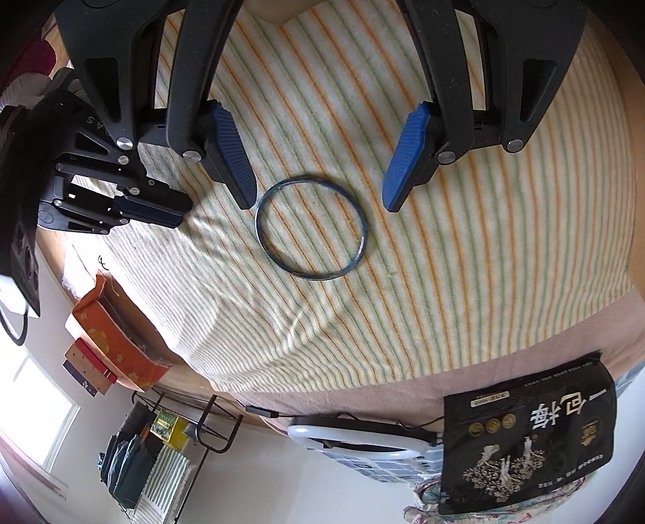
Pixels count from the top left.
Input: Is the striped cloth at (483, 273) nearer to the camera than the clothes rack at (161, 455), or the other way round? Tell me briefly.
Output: the striped cloth
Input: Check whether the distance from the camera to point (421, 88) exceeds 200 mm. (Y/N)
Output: N
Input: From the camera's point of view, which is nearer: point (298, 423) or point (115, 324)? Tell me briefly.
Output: Closer: point (298, 423)
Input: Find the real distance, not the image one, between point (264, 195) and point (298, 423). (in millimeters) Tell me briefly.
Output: It comes to 344 mm.
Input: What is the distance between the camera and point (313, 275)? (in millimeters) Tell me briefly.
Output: 168 mm from the camera.
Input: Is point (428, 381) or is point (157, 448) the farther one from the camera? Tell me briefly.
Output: The more distant is point (157, 448).
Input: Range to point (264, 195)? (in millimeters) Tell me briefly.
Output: 140 mm, roughly.
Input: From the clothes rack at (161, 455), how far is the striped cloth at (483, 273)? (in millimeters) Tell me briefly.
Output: Straight line: 2331 mm.
